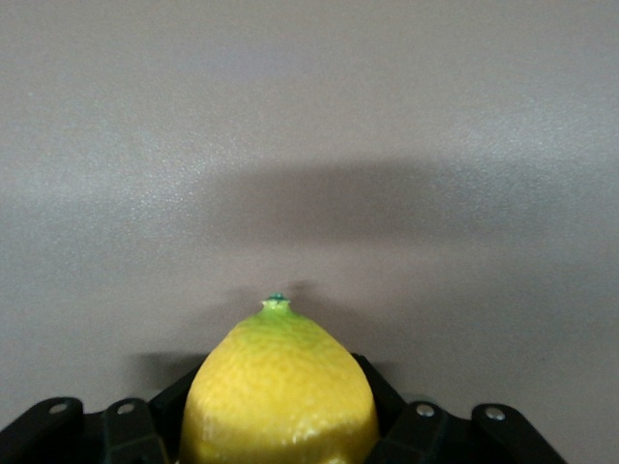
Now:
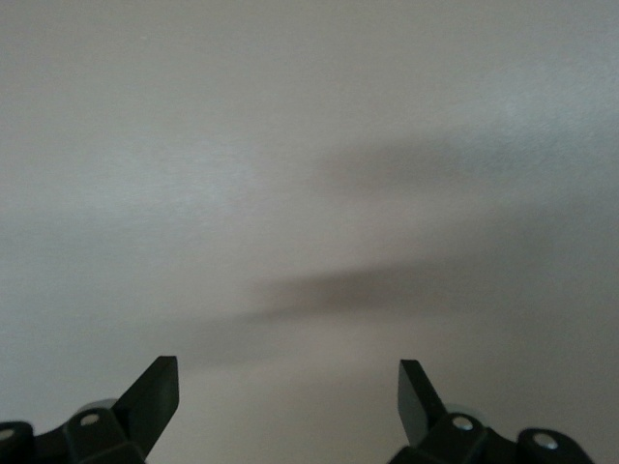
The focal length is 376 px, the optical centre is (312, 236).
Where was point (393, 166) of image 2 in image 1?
[499, 89]
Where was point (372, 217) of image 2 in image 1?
[457, 172]
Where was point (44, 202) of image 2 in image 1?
out of view
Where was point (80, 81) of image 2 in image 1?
out of view
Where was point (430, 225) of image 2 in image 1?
[549, 196]
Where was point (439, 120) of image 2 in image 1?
[584, 17]
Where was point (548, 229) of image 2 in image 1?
out of view
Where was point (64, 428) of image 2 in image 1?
on the gripper
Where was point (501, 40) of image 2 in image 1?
out of view
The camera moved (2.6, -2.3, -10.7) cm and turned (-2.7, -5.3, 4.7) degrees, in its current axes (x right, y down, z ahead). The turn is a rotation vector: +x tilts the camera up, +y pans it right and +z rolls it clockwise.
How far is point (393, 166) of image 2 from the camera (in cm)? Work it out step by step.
Match in image 1: (499, 89)
Lens distortion: small
Corrected for the turn = (499, 89) rotated by (2.7, 5.3, -4.7) degrees = (535, 42)
Shift in x = 535 − 393 = 142 px
Pixels from centre = 535 − 312 = 223 px
Depth = (focal length × move right − pixels from centre × move ahead) ÷ shift = (376 × 2.6 − 223 × (-10.7)) ÷ 142 = (977.6 − (-2386.1)) ÷ 142 = 3363.7 ÷ 142 = 23.7 cm
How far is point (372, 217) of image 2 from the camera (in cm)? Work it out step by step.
Match in image 1: (457, 172)
Lens distortion: small
Corrected for the turn = (457, 172) rotated by (2.7, 5.3, -4.7) degrees = (493, 137)
Shift in x = 493 − 372 = 121 px
Pixels from centre = 493 − 312 = 181 px
Depth = (focal length × move right − pixels from centre × move ahead) ÷ shift = (376 × 2.6 − 181 × (-10.7)) ÷ 121 = (977.6 − (-1936.7)) ÷ 121 = 2914.3 ÷ 121 = 24.1 cm
